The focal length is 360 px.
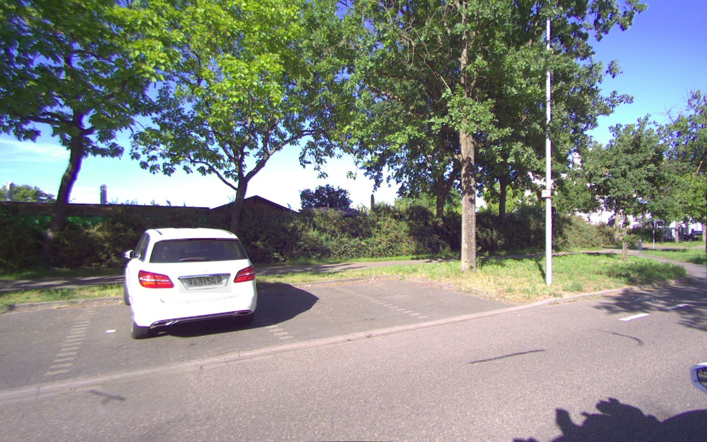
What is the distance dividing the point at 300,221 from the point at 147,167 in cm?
749

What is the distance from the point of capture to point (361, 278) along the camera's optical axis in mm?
10784

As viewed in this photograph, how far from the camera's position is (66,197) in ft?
40.3

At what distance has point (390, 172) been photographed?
21.3m

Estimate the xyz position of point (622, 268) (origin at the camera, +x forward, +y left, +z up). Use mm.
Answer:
(13049, -9580, -1557)

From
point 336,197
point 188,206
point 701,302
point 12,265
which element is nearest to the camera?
point 701,302

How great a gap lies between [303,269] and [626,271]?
10455 millimetres

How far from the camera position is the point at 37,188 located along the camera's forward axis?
113 feet

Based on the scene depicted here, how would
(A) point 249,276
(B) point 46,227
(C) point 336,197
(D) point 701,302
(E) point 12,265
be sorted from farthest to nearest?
(C) point 336,197
(B) point 46,227
(E) point 12,265
(D) point 701,302
(A) point 249,276

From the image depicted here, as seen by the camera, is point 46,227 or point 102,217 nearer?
point 46,227

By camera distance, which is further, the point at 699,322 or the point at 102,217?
the point at 102,217

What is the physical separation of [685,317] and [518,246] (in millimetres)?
17945

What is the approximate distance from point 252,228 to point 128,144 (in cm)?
657

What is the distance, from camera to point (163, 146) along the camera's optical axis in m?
17.5

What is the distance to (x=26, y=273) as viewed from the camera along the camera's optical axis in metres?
10.1

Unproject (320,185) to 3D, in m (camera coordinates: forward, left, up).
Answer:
(27.22, 2.67, 2.73)

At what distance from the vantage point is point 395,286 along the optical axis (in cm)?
963

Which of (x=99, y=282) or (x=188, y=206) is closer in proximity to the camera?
(x=99, y=282)

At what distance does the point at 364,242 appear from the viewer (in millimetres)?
17428

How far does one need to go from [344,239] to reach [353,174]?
3.11m

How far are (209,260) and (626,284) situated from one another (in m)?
11.0

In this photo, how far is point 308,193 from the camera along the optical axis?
2664cm

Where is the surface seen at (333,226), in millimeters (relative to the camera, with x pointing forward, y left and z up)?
(16690, 1054, -114)
